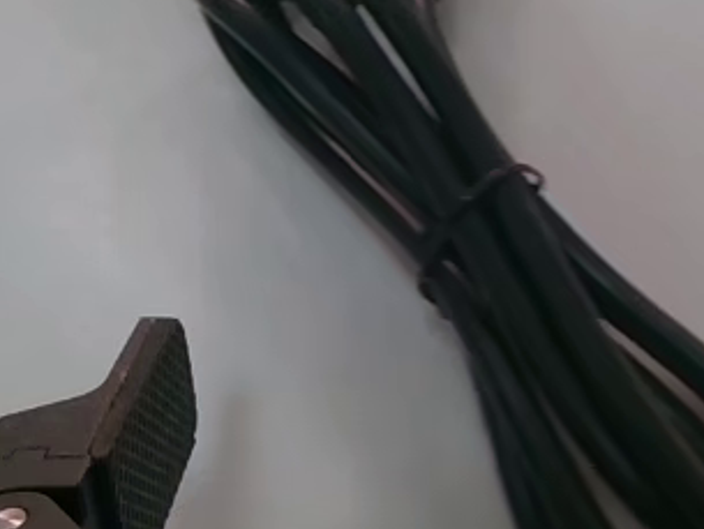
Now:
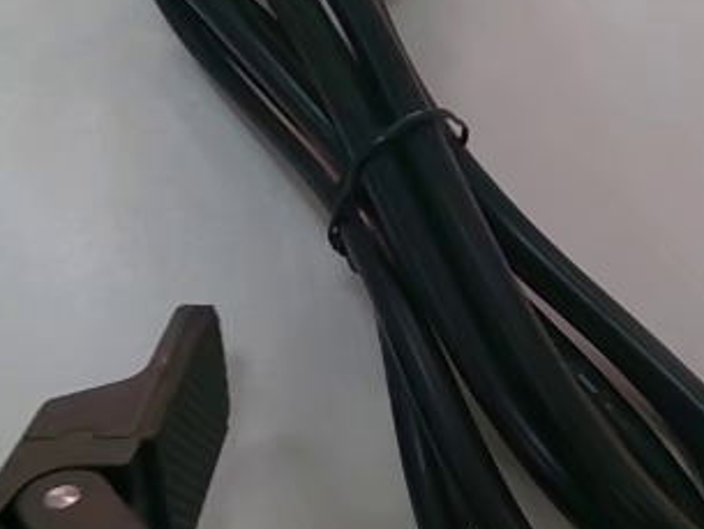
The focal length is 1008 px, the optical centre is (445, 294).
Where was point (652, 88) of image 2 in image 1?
out of view
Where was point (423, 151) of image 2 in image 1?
[507, 206]
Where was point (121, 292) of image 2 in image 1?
[219, 346]
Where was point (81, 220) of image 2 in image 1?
[176, 279]
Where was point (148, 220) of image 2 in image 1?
[239, 276]
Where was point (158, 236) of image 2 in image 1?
[249, 291]
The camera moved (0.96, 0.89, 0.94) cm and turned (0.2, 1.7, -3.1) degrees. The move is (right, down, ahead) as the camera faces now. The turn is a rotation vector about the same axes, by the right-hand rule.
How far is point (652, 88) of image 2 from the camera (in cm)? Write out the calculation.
In image 1: out of view, so can't triangulate
Depth by eye: about 20.1 cm
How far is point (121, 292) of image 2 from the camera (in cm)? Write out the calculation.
In image 1: (219, 346)
Lens distortion: small
With the camera's turn undone = (219, 346) rotated by (-0.2, -1.7, 3.1) degrees = (185, 337)
Shift in x = 185 - 121 = 64 px
Pixels from centre = 185 - 445 = -260 px
Depth = (focal length * move right - pixels from centre * move ahead) / shift = (1008 * 0.96 - (-260) * 0.94) / 64 = (967.68 - (-244.4)) / 64 = 1212.08 / 64 = 18.9 cm
